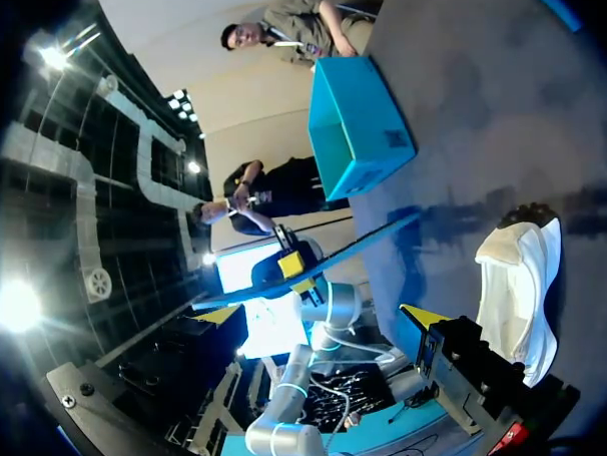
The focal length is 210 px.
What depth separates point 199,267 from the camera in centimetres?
534.0

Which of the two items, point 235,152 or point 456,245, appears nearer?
point 456,245

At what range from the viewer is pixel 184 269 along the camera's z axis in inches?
186.45

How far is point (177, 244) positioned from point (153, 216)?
3.281 feet

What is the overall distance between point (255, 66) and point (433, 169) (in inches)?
83.34

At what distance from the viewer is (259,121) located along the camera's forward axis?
7.522 feet

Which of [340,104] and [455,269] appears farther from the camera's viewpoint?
[340,104]

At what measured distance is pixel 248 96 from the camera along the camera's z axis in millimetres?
1966

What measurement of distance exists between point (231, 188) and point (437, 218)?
145.5cm

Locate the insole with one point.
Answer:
[379,235]

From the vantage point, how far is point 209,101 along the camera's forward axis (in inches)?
73.64

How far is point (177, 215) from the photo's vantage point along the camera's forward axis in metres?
4.804

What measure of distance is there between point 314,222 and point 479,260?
6.084ft

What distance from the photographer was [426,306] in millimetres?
463

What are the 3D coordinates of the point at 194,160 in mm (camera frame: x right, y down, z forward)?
(-3025, -1835, 5072)

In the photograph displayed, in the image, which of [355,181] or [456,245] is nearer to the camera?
[456,245]

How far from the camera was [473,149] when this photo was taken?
0.730 ft

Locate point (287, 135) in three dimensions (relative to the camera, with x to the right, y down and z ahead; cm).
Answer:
(-19.3, -105.3, 225.6)
